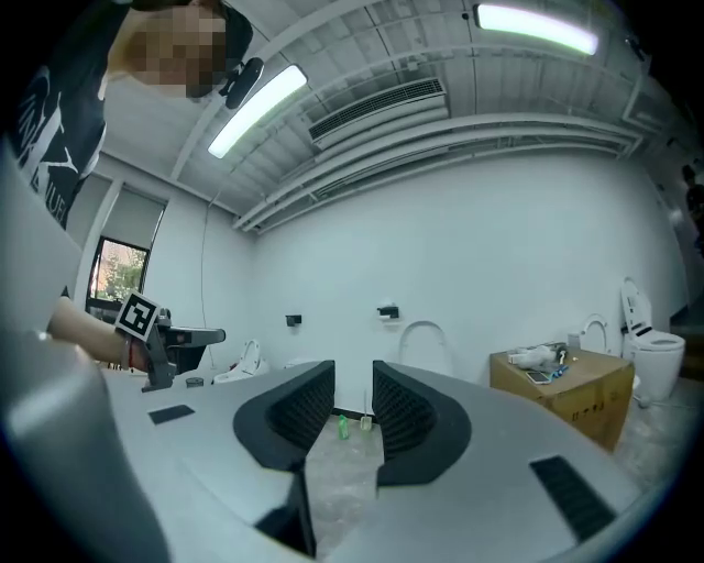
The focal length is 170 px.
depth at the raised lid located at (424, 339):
43 inches
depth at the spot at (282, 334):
79 inches
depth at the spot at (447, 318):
48 inches
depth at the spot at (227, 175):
66 inches
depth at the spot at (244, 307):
94 inches
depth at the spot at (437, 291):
51 inches
